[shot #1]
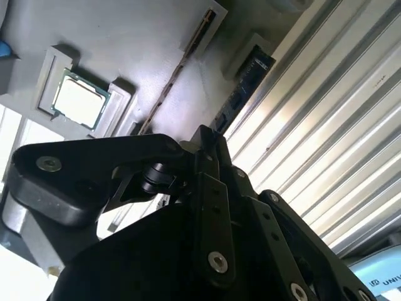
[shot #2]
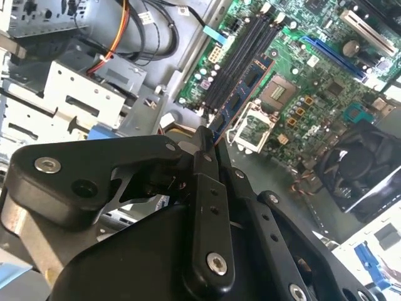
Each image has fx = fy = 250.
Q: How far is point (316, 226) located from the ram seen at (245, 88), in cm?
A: 24.4 centimeters or so.
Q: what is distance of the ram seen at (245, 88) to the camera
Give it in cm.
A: Estimated at 14.0 centimeters.
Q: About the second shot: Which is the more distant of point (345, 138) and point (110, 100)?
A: Point (345, 138), by depth.
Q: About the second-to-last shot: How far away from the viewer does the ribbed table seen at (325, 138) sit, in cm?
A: About 21.7 centimeters.
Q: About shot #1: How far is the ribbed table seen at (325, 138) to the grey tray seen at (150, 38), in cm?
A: Approximately 16.7 centimeters.
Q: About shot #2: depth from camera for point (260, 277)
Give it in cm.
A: Looks like 7.0 centimeters.
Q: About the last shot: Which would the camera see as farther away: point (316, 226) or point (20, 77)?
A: Point (316, 226) lies farther out.
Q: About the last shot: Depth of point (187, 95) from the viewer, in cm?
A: Roughly 35.3 centimeters from the viewpoint.
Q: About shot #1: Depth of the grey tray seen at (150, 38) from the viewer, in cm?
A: Looks like 17.4 centimeters.
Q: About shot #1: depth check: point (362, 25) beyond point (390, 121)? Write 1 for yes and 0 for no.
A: 0
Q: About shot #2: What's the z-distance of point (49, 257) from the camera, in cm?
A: Maybe 6.0 centimeters.
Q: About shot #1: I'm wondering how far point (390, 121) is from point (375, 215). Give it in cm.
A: Around 10.7 centimeters.
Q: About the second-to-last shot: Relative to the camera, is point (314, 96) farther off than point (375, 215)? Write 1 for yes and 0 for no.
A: 0
